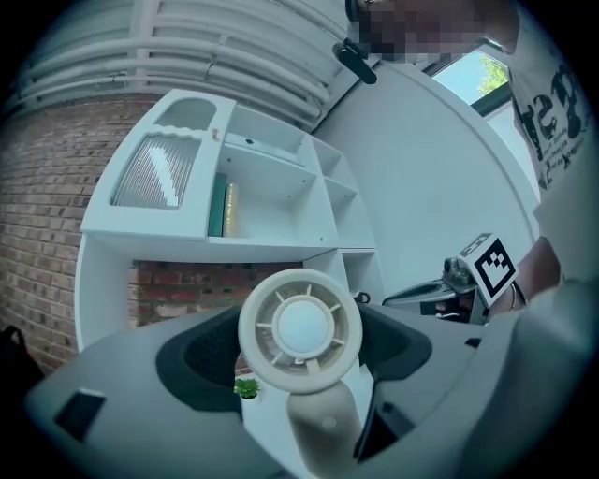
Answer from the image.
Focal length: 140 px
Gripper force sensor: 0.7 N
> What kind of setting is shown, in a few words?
Indoor room with a brick wall
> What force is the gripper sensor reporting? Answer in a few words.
0.7 N
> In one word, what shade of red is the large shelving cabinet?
White
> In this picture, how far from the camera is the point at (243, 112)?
Approximately 523 millimetres.
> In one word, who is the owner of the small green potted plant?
Unknown
